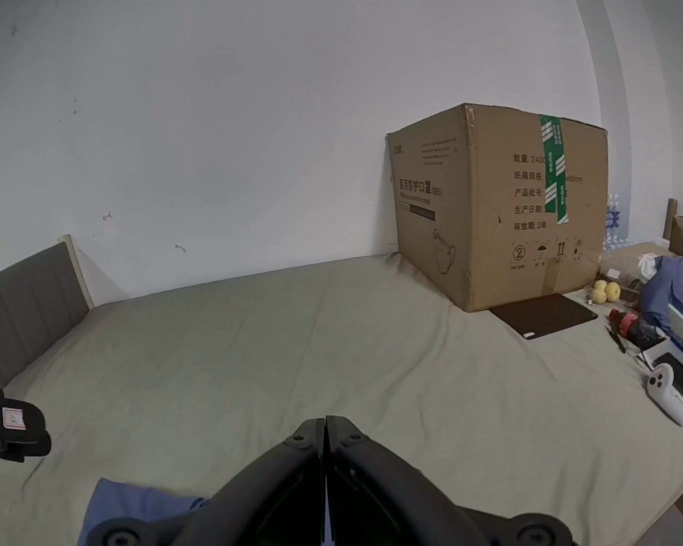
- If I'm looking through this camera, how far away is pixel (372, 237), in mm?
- 1236 mm.
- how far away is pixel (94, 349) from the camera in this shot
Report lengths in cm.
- 69.3 cm.
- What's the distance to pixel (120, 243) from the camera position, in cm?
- 107.2 cm.
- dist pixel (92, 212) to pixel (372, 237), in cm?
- 128.7 cm.
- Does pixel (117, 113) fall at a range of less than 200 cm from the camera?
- Yes.
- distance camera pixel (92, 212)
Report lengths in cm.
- 100.2 cm.
